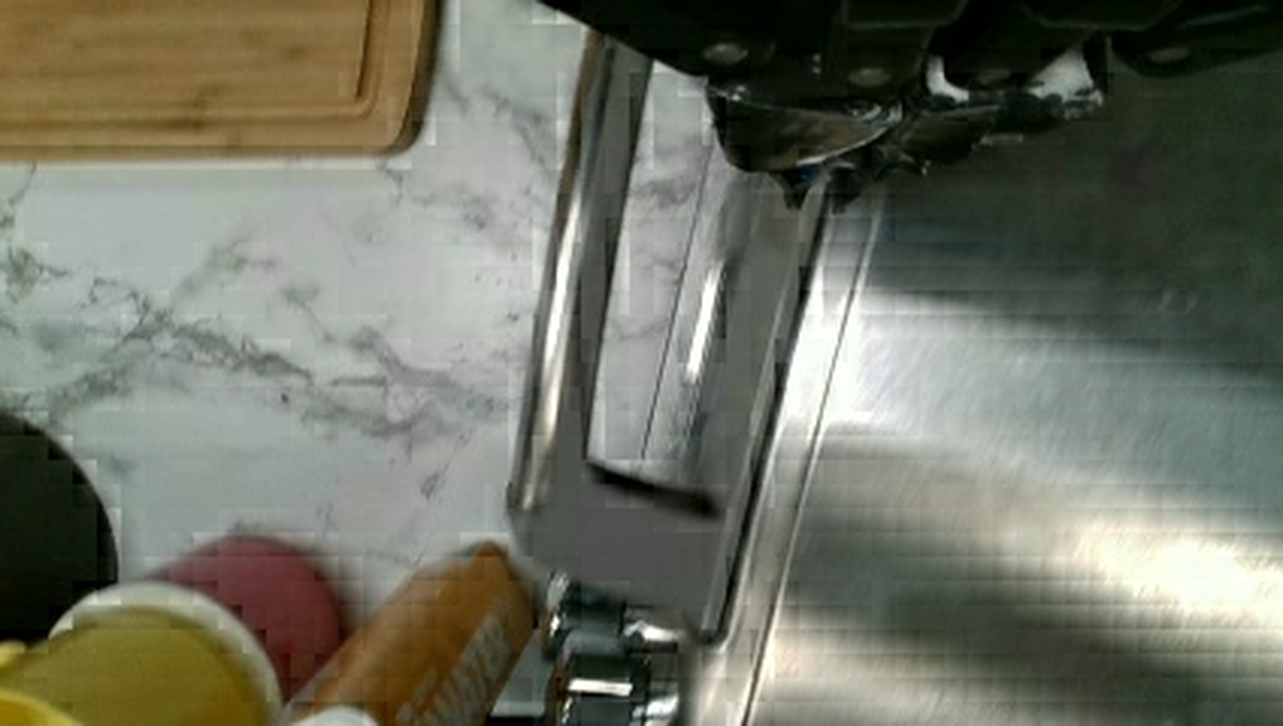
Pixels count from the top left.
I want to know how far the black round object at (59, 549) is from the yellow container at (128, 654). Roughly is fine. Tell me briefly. 0.15 m or so.
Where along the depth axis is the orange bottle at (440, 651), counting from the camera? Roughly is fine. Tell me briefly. That's 0.37 m.
